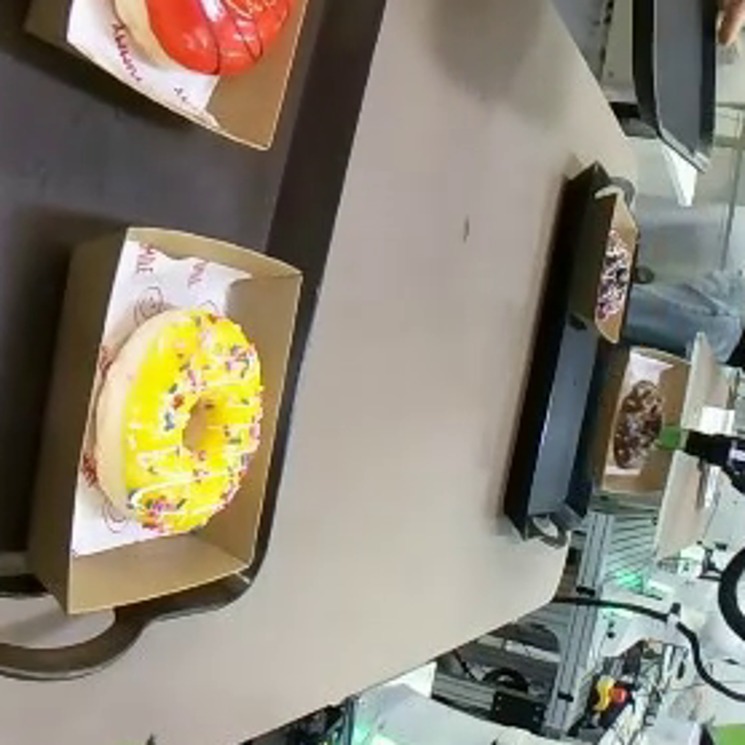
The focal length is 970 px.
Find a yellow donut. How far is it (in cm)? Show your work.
Location: (183, 387)
Endpoints: (178, 309), (178, 531)
Apparent size = 531 - 309 = 222 px
True size ≈ 9.3 cm
Distance from the camera = focal length × true size / apparent size = 970 × 9.3 / 222 = 40.6 cm
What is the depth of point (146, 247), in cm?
37.1
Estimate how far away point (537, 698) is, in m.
2.810
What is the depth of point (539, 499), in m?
1.022
